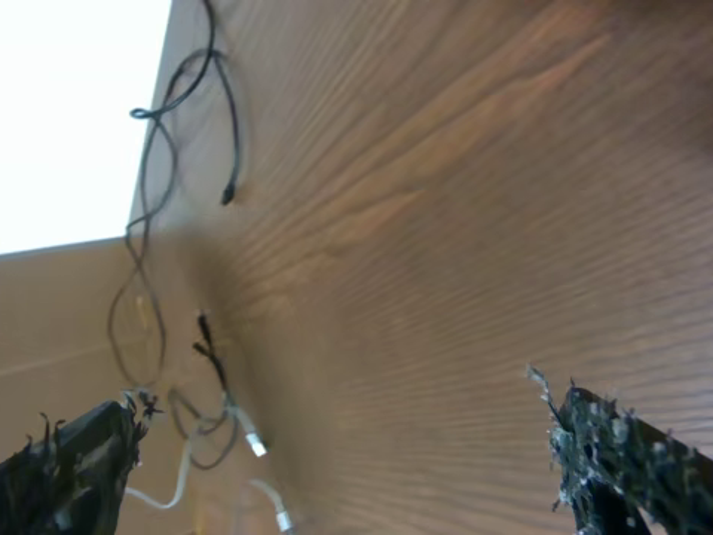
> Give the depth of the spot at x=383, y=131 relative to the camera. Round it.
About 26 centimetres from the camera.
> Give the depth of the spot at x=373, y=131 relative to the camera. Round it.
About 26 centimetres from the camera.
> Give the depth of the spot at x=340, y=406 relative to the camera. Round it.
About 35 centimetres from the camera.
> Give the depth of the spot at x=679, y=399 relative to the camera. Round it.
About 16 centimetres from the camera.
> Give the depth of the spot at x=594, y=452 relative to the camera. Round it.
About 8 centimetres from the camera.
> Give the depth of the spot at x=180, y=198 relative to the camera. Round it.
About 59 centimetres from the camera.
